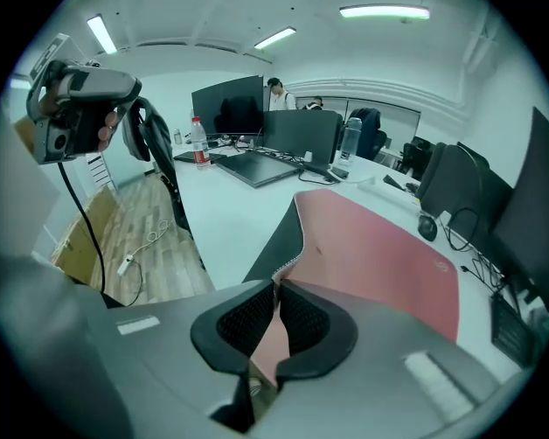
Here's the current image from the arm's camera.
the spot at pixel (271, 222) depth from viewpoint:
27.9 cm.
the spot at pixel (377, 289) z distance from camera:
15.9 cm.
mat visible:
Yes.
